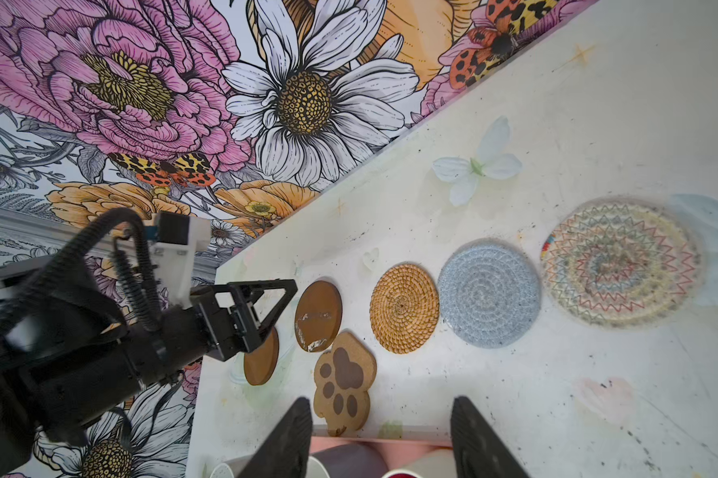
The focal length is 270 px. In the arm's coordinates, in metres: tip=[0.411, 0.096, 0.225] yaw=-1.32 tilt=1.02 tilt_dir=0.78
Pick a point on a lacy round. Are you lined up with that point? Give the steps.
Lacy round: pixel (622, 262)
Spot straight below the gripper: (526, 383)
Offset right in the image ≈ 0.090 m
Offset up in the image ≈ 0.089 m
Image right, in the arm's axes = (cos(yaw), sin(yaw)) = (cos(-1.32), sin(-1.32)) = (0.248, -0.969)
Image up, in the arm's axes = (-sin(yaw), cos(yaw)) = (0.969, 0.248)
Move = offset right × image right + offset up × image up = 0.090 × (0.248, -0.969) + 0.089 × (0.969, 0.248) = (0.109, -0.065) m
Goal = tip + move = (0.411, 0.096) + (0.109, -0.065) = (0.520, 0.031) m
Length of the move = √(0.109² + (-0.065)²) = 0.127 m
Lined up (within 0.02 m)? 0.127 ≥ 0.02, so no
